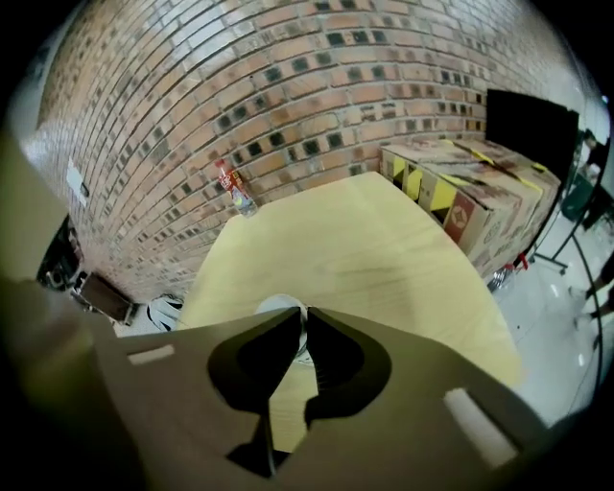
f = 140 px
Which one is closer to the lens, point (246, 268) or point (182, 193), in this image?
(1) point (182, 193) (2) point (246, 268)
2
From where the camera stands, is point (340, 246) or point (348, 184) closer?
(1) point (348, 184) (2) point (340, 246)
2
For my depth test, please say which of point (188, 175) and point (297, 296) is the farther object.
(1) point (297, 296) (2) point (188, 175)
2
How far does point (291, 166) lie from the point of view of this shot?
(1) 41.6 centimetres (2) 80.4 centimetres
1
